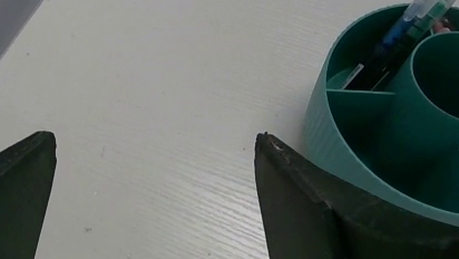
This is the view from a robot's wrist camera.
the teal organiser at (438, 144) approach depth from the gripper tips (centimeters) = 5.6
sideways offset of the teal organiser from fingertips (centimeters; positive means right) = +16.2
